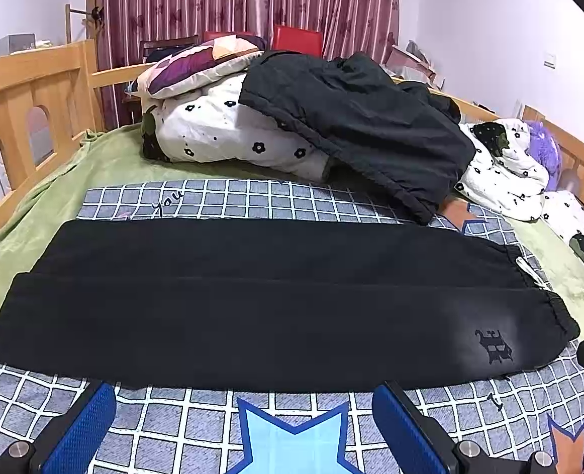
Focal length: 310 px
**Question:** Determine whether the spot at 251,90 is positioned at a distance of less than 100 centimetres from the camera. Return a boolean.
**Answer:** true

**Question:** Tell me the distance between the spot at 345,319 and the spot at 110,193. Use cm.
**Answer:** roughly 51 centimetres

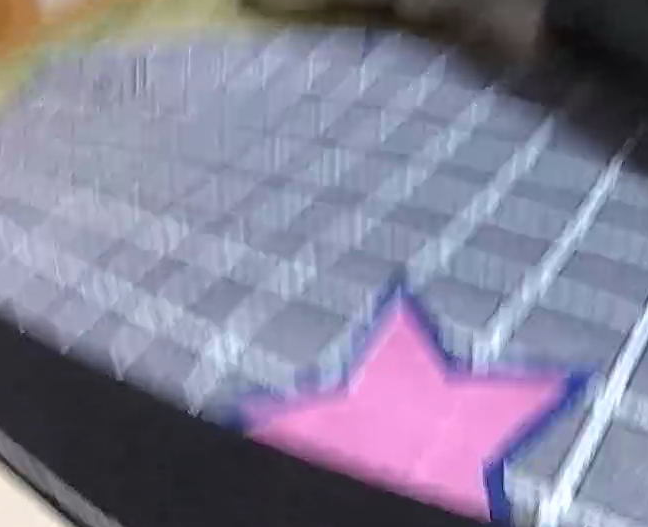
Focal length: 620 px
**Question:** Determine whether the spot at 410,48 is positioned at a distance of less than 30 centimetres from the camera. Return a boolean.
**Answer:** false

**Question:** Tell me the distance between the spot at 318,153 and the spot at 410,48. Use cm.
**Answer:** roughly 12 centimetres

